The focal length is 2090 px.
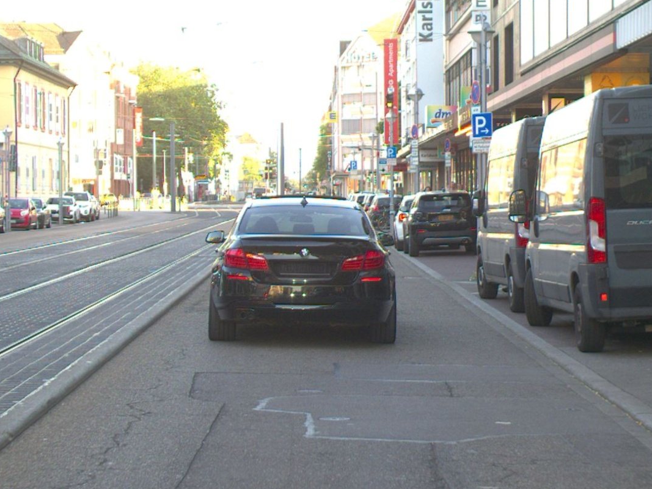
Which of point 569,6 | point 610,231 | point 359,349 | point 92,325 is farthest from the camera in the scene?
point 569,6

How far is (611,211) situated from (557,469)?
7.02 metres

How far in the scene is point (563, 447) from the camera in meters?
13.3

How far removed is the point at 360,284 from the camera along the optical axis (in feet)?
65.4

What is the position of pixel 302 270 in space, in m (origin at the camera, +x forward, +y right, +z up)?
(19.75, -0.22, -0.24)

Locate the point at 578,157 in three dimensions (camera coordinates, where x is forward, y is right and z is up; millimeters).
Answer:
(21227, 2569, 879)

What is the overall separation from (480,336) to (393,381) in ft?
18.8

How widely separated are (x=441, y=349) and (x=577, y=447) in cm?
777

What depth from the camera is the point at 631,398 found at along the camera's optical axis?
16.2 metres

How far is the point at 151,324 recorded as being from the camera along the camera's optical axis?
906 inches

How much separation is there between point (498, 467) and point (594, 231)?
26.2ft

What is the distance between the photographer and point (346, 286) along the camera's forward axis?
1980 centimetres

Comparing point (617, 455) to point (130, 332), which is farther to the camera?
point (130, 332)

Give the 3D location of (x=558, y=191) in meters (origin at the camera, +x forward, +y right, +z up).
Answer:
(22.62, 2.51, 0.57)

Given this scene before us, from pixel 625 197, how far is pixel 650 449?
5997 mm

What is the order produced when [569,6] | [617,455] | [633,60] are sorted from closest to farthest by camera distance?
[617,455], [633,60], [569,6]

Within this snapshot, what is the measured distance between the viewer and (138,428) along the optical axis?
13.8 meters

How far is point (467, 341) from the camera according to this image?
22.0 m

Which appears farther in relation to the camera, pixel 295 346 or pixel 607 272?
pixel 295 346

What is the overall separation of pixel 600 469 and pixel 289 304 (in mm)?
7893

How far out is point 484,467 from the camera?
12.3 m

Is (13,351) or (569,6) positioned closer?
(13,351)

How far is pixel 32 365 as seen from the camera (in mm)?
17691
